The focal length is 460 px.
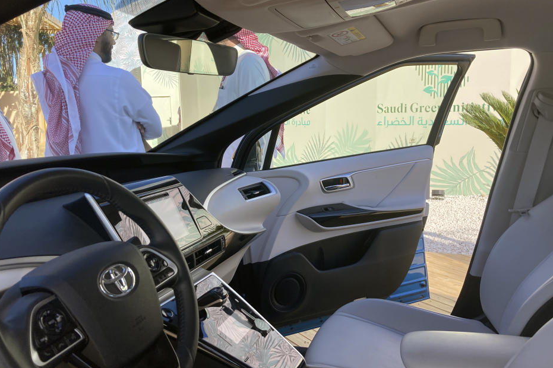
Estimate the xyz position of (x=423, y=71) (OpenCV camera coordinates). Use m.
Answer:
(0.93, -0.71, 2.92)

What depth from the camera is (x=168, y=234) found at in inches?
35.0

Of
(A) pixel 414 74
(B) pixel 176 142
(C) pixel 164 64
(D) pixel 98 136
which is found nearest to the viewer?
(C) pixel 164 64

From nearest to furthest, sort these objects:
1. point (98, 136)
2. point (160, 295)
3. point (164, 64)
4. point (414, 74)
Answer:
point (160, 295)
point (164, 64)
point (98, 136)
point (414, 74)

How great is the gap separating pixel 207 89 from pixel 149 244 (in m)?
2.52

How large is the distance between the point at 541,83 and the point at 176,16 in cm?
129

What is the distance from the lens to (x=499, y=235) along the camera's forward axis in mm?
1836

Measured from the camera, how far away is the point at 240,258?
1805mm

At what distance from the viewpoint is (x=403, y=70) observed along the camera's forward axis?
10.5ft

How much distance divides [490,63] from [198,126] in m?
4.52

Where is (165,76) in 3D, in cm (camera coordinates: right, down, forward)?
(-89, -86, 370)

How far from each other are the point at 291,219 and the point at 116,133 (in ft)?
3.31

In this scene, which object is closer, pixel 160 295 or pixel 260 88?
pixel 160 295

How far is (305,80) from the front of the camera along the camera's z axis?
1.94 metres

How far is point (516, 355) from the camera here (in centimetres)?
93

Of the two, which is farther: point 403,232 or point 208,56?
point 403,232

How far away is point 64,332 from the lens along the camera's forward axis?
65cm

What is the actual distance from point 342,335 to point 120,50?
7.28ft

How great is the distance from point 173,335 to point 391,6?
1042 mm

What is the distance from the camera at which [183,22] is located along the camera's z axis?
1472 mm

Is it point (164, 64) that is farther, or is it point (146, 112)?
point (146, 112)

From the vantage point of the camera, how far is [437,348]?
1128 mm

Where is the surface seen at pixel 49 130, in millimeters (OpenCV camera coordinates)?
(-1169, -274, 2379)
